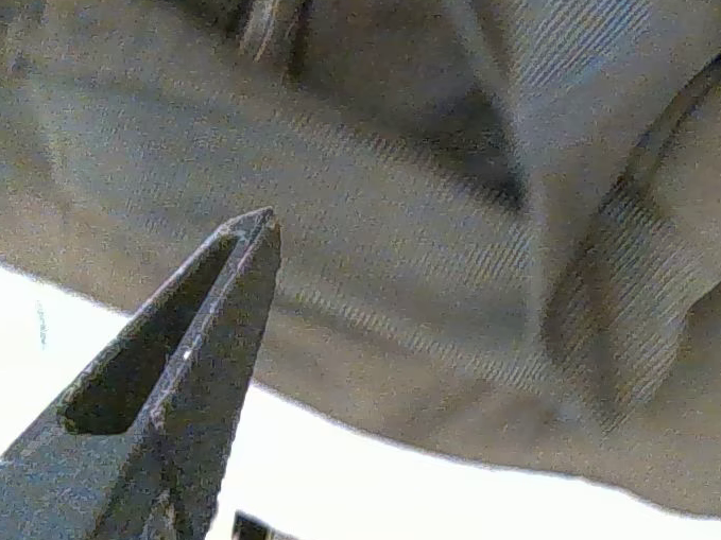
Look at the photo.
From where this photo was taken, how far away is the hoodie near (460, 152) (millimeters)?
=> about 220mm
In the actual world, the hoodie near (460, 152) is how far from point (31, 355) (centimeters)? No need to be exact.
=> about 29cm
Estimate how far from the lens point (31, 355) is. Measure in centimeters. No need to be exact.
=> about 40cm
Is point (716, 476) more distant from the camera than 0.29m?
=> no
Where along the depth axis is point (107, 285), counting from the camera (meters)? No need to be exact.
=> about 0.29m
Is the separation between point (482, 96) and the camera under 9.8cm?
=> no
